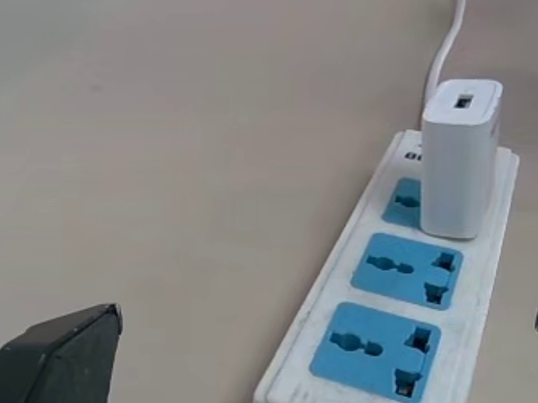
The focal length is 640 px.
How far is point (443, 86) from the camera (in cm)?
22.5
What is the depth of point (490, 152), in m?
0.21
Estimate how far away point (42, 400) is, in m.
0.07
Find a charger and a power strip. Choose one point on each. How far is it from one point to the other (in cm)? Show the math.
Charger: at (459, 115), depth ≈ 20.8 cm
Power strip: at (362, 389), depth ≈ 17.9 cm
Offset in the image plane ≈ 9.2 cm
Depth offset = 20.8 - 17.9 = 2.9 cm
Total distance = √(offset in the image plane² + depth offset²) = √(9.2² + 2.9²) = 9.6 cm
